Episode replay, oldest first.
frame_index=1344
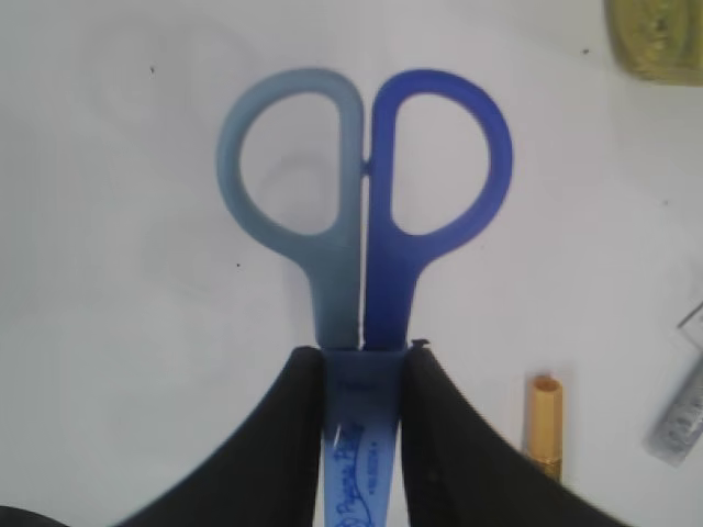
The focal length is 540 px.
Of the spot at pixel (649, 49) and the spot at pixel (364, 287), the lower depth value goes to the spot at pixel (364, 287).
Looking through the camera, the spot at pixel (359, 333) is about 4.4 inches away.
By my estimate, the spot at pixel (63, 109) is 6.5 inches from the camera.
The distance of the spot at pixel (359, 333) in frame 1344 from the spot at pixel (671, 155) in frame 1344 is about 5.9 inches.
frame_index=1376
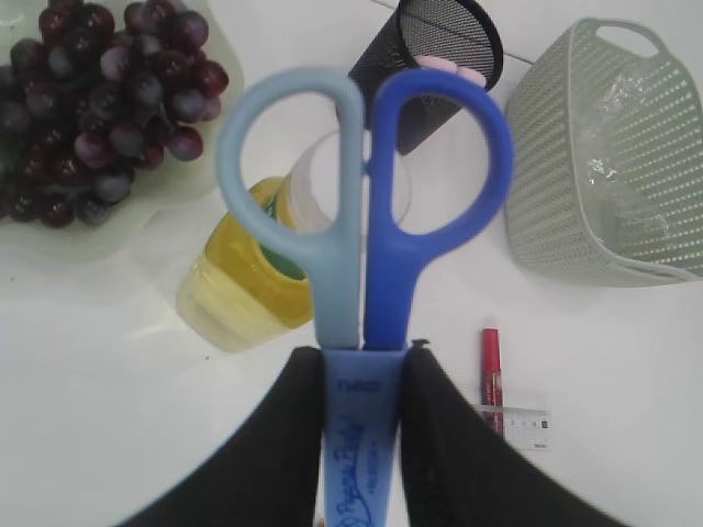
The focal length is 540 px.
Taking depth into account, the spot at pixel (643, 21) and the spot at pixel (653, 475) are 19.0 inches apart.
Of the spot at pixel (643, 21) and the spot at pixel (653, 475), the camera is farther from the spot at pixel (643, 21).
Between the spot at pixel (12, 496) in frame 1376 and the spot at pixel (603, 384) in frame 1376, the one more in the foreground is the spot at pixel (12, 496) in frame 1376.
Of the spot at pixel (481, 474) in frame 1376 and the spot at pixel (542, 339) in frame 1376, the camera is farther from the spot at pixel (542, 339) in frame 1376.
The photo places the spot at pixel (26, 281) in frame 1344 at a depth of 7.1 inches.
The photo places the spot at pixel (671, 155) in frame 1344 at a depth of 7.7 inches.
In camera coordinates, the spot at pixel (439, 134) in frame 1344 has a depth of 7.2 inches.
